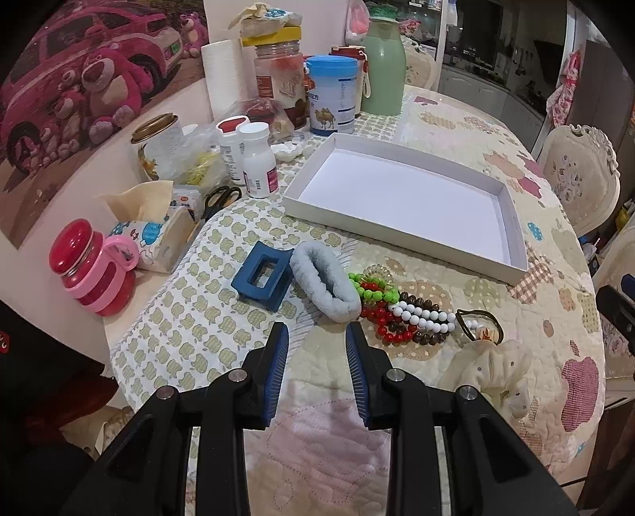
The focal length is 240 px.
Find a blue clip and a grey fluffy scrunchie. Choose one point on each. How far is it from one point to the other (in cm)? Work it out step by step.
Blue clip: pixel (270, 296), depth: about 23.2 cm
Grey fluffy scrunchie: pixel (318, 271), depth: about 23.2 cm
Gap in the image plane: about 5.3 cm
Depth gap = 23.2 - 23.2 = 0.0 cm
Distance = sqrt(gap in the image plane^2 + depth gap^2) = sqrt(5.3^2 + 0.0^2) = 5.3 cm
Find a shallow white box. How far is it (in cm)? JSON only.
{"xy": [424, 203], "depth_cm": 33.3}
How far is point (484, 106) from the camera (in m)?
2.125
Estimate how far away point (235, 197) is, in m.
0.356
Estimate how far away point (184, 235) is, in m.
0.303
